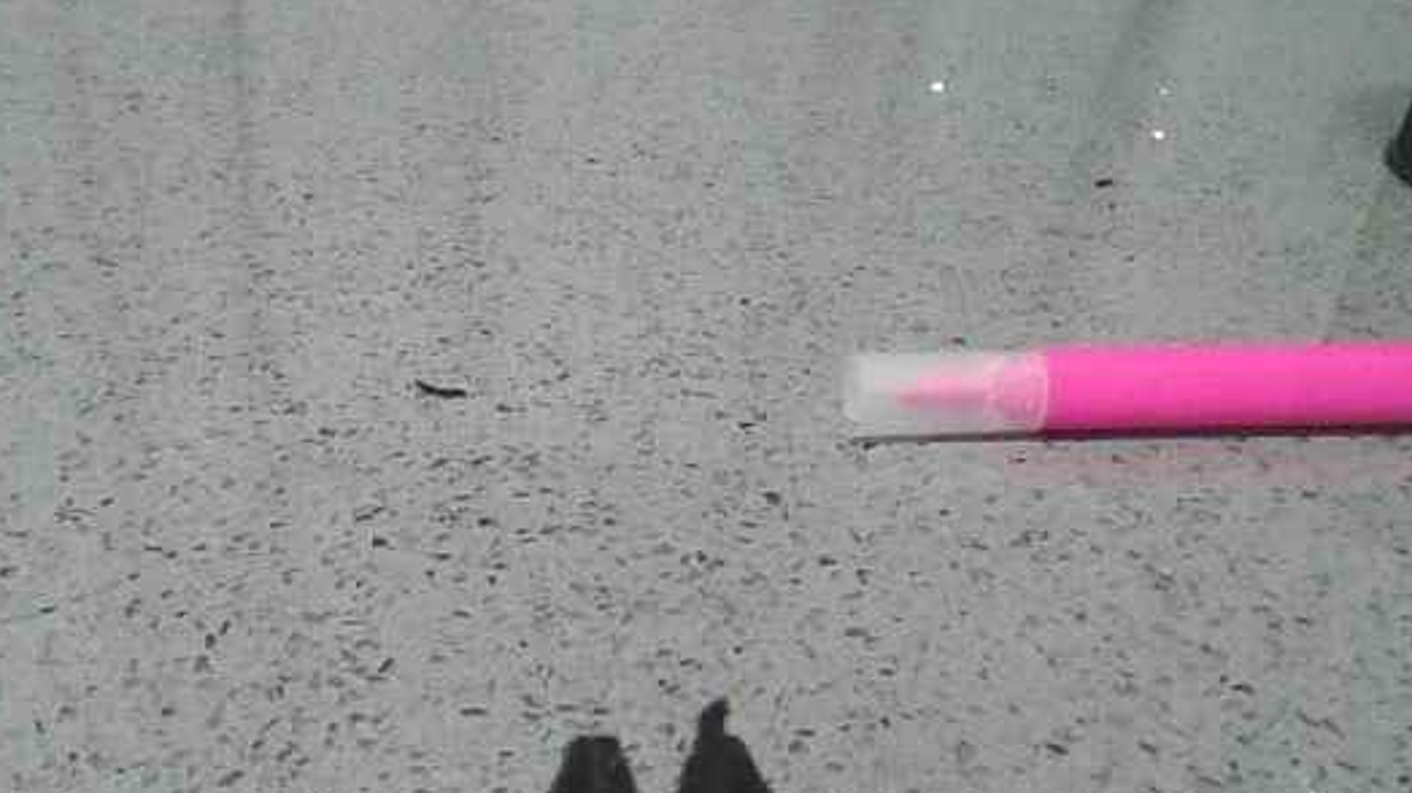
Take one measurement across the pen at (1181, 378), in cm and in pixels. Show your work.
Actual size ≈ 1.5 cm
Edge pixels: (1181, 346), (1183, 430)
Apparent size = sqrt((1183 - 1181)^2 + (430 - 346)^2) = 84 px
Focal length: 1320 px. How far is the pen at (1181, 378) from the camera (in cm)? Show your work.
Depth = focal length * actual size / apparent size = 1320 * 1.5 / 84 = 23.6 cm
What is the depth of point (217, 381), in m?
0.241
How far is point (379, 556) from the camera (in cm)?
20.4
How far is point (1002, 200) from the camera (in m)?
0.334
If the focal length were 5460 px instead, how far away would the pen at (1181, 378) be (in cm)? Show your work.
Depth = focal length * actual size / apparent size = 5460 * 1.5 / 84 = 97.5 cm
